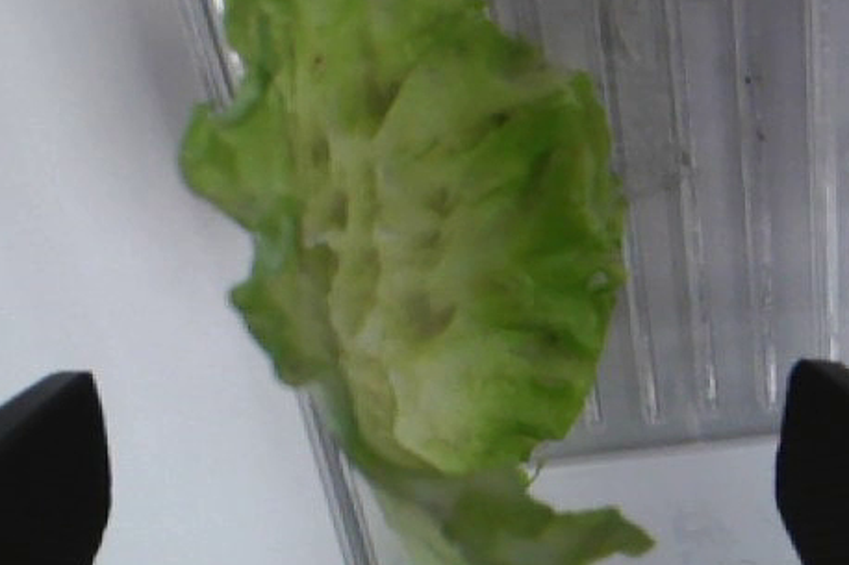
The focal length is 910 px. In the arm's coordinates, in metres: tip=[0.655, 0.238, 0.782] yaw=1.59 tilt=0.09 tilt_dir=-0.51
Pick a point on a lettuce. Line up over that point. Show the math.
Lettuce: pixel (410, 165)
Where the gripper would land: (446, 309)
Error right in the image ≈ -0.007 m
Error up in the image ≈ 0.024 m
Image right, in the arm's axes = (cos(yaw), sin(yaw)) = (cos(1.59), sin(1.59)) = (-0.019, 1.000)
Image up, in the arm's axes = (-sin(yaw), cos(yaw)) = (-1.000, -0.019)
Move = error right · image right + error up · image up = -0.007 · (-0.019, 1.000) + 0.024 · (-1.000, -0.019) = (-0.024, -0.007) m
Goal = tip + move = (0.655, 0.238) + (-0.024, -0.007) = (0.631, 0.231) m
Distance to move = √((-0.024)² + (-0.007)²) = 0.025 m
Lined up to begin with (within 0.02 m)? 0.025 ≥ 0.02, so no
